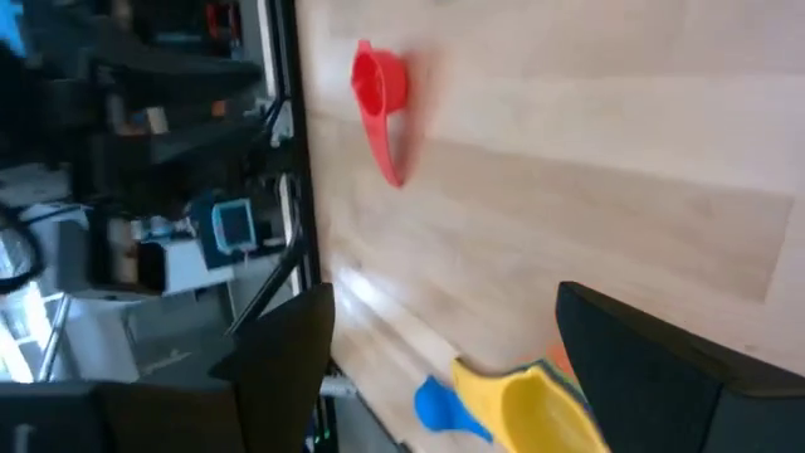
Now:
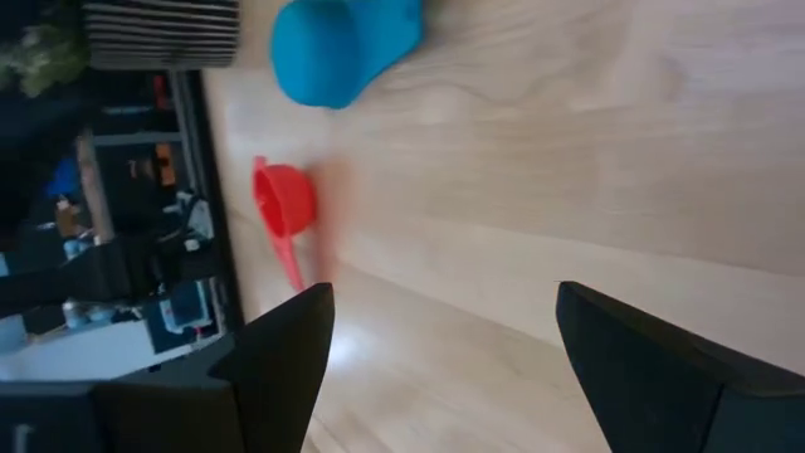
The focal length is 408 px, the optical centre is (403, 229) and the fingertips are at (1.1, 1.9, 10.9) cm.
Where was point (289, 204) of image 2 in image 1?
[389, 83]
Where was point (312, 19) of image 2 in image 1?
out of view
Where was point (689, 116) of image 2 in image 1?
out of view
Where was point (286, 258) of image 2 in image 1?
[378, 136]
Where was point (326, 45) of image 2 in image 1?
out of view
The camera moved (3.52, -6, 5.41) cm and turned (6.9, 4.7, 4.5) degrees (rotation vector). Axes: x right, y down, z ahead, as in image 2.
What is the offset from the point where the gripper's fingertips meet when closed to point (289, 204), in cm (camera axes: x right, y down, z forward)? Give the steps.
Same point in image 1: (389, 83)
Lens distortion: small
Corrected for the turn = (389, 83) rotated by (-6.9, -4.7, -4.5) degrees = (347, 138)
Parallax in y = 138 - 204 = -66 px
Pixels from centre = 138 - 229 = -91 px
Depth = (focal length * move down - pixels from centre * move ahead) / parallax = (408 * (-6) - (-91) * 5.41) / (-66) = (-2448 - (-492.31)) / (-66) = -1955.69 / (-66) = 29.6 cm
Right of the camera = (x - centre x) * depth / focal length = (289 - 403) * 29.6 / 408 = -8.3 cm
Down from the camera = (y - centre y) * depth / focal length = (204 - 229) * 29.6 / 408 = -1.8 cm
From the fingertips = (right, down, depth) - fingertips = (-8.3, -1.8, 29.6) - (1.1, 1.9, 10.9) = (-9.4, -3.7, 18.7) cm
Between the fingers? no
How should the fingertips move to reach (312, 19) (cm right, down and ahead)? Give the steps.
Same point in image 1: out of view, so can't triangulate
Estimated depth ≈ 22.2 cm
Right of the camera = (x - centre x) * depth / focal length = (312 - 403) * 22.2 / 408 = -5.0 cm
Down from the camera = (y - centre y) * depth / focal length = (19 - 229) * 22.2 / 408 = -11.4 cm
From the fingertips = (right, down, depth) - fingertips = (-5.0, -11.4, 22.2) - (1.1, 1.9, 10.9) = (-6.1, -13.3, 11.3) cm
Between the fingers? no
